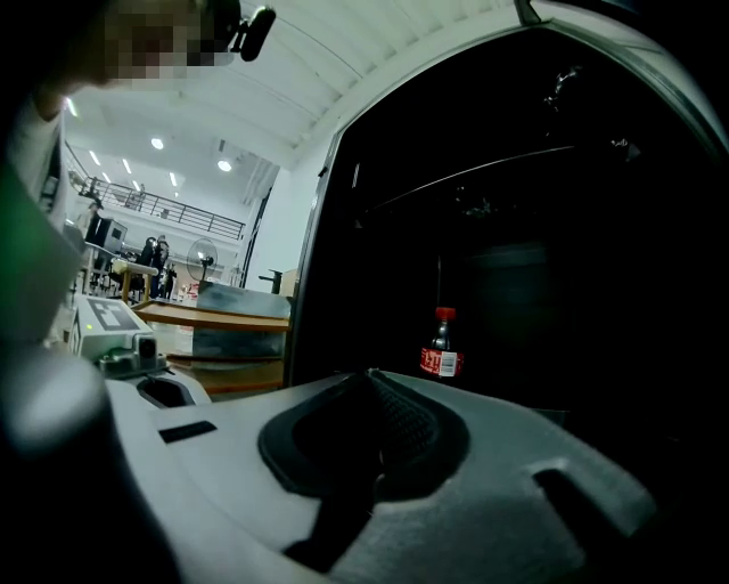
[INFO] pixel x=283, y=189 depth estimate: 215 centimeters.
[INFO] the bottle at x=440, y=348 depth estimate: 21 centimeters.
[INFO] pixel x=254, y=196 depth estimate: 575 centimeters.
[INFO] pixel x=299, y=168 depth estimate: 188 centimeters.
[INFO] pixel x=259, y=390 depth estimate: 55 centimeters.
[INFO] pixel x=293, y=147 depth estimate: 202 centimeters.
